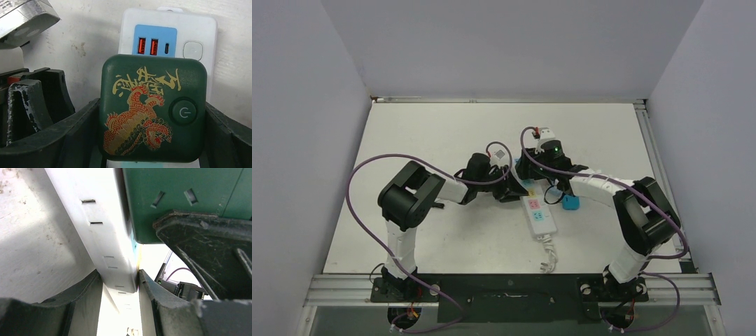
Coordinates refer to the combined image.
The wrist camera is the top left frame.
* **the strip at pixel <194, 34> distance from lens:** 18.7 centimeters
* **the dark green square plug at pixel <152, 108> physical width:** 5.5 centimeters
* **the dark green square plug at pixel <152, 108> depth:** 10.8 centimeters
